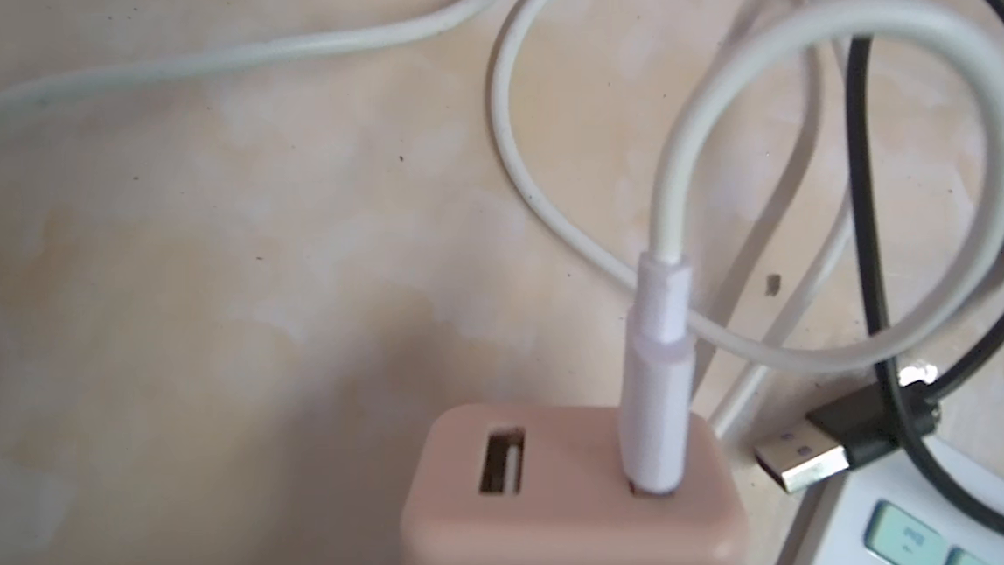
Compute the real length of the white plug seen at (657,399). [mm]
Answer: 24 millimeters
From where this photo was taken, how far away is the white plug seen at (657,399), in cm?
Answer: 6.1 centimeters
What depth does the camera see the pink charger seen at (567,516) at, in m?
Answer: 0.061 meters
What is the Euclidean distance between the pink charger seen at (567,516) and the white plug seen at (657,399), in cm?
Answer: 1.5 centimeters
